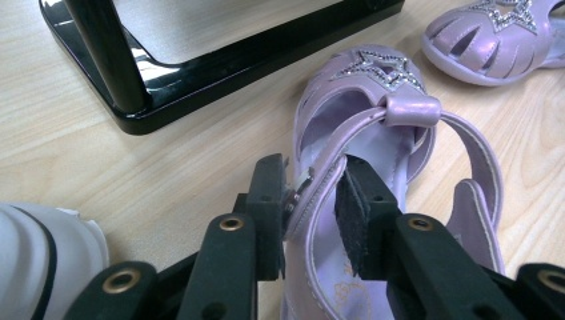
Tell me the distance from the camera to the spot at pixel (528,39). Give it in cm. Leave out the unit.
19.3
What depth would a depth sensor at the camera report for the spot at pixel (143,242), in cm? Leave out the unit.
12.9
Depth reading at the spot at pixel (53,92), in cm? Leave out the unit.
16.9
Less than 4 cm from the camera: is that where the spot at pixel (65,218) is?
no
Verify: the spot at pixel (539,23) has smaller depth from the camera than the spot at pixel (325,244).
no
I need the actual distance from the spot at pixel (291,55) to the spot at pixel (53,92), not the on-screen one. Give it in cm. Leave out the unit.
14.9
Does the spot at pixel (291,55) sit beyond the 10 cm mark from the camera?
yes
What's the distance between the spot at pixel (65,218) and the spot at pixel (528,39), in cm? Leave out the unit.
27.9
